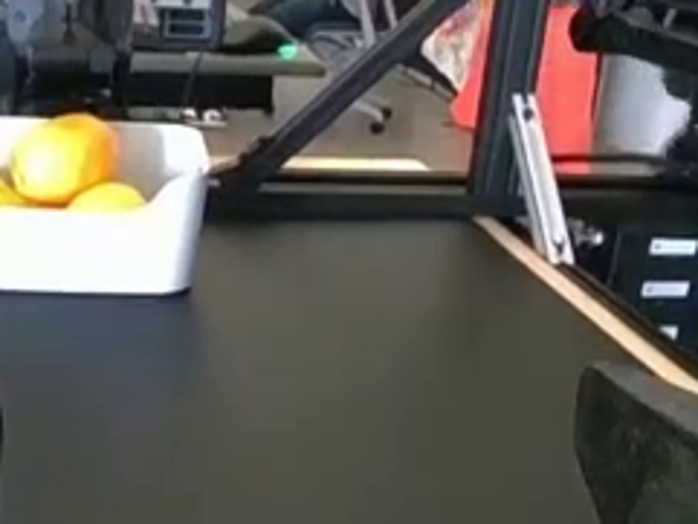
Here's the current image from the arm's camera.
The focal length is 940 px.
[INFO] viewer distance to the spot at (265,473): 45 centimetres
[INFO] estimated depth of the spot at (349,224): 81 centimetres
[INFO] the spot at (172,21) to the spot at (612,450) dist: 52 centimetres
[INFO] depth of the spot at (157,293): 62 centimetres
